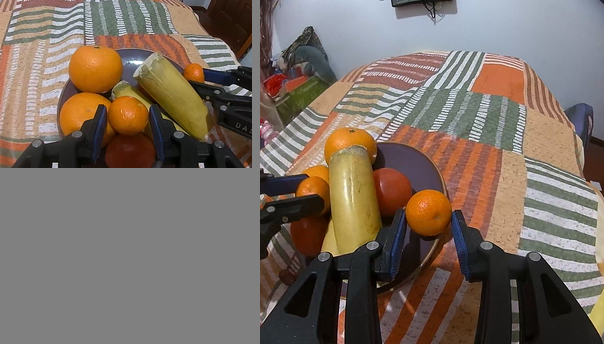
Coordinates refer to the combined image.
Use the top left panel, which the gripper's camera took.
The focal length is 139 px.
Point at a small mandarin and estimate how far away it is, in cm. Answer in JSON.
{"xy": [128, 115], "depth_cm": 10.2}
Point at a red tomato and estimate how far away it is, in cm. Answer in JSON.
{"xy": [131, 155], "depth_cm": 10.8}
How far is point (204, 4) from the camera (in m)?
1.730
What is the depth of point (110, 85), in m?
0.152
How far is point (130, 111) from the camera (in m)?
0.104
